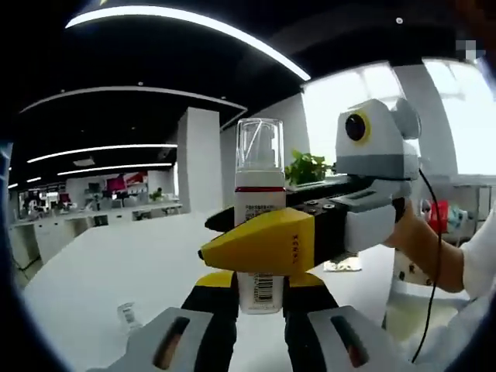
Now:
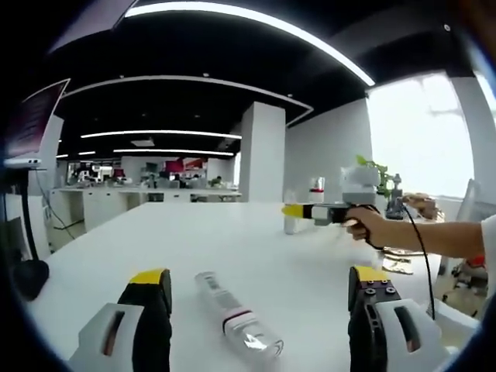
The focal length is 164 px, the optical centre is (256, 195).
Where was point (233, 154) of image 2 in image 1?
[171, 164]
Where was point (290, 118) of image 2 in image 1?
[224, 120]
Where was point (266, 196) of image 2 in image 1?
[208, 202]
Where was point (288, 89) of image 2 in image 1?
[222, 91]
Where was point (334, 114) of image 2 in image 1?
[269, 112]
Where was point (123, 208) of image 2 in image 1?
[71, 237]
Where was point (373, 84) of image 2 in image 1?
[308, 78]
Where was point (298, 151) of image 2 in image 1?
[235, 153]
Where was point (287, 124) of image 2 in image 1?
[221, 127]
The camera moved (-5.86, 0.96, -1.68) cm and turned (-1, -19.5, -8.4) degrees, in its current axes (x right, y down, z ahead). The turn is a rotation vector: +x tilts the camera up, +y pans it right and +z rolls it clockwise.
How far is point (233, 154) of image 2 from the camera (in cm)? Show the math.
Match in image 1: (171, 164)
Lens distortion: too large to triangulate
Depth ≈ 520.4 cm
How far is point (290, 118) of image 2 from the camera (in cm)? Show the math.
Match in image 1: (224, 120)
Lens distortion: too large to triangulate
Depth ≈ 359.3 cm
